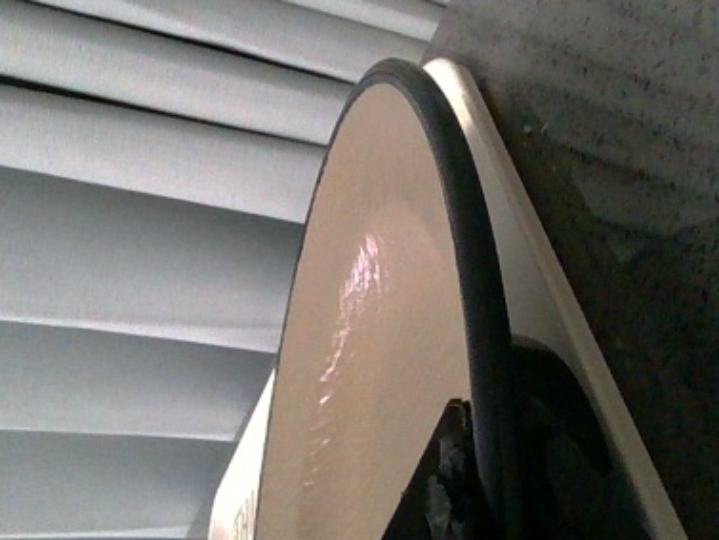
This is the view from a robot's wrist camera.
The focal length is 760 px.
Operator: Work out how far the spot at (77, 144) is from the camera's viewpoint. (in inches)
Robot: Its depth is about 14.0 in.
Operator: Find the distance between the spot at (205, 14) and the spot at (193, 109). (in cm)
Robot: Just about 4.9 cm.
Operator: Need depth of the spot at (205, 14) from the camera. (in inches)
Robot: About 12.5 in from the camera.
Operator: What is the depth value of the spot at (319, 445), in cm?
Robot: Looks like 25.0 cm.
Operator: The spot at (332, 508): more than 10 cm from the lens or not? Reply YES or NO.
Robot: YES
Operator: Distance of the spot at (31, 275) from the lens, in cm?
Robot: Looks like 41.5 cm.
